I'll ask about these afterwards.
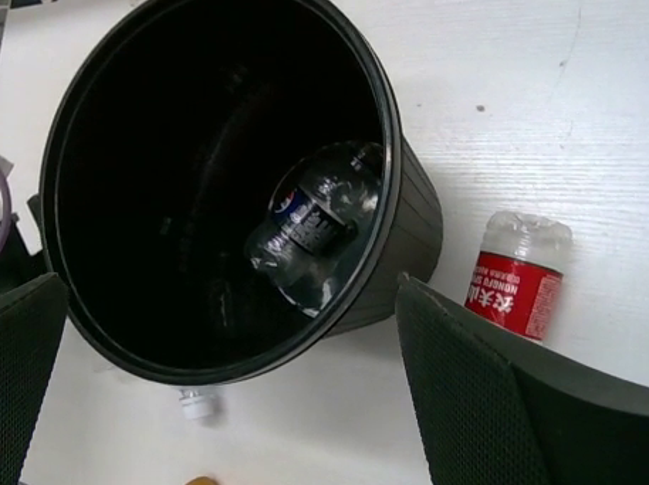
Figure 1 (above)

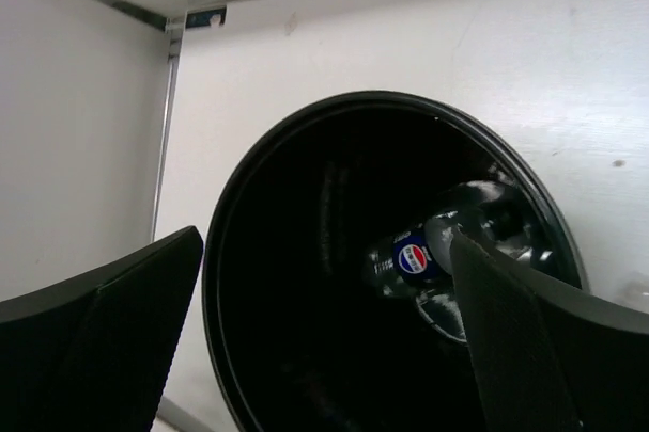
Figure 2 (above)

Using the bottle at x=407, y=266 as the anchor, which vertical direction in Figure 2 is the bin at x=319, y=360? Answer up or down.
down
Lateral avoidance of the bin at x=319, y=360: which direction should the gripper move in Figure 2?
right
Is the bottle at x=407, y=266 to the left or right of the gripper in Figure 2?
right
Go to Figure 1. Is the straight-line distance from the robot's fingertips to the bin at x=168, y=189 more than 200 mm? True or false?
true
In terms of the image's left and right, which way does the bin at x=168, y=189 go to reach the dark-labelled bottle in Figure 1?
right
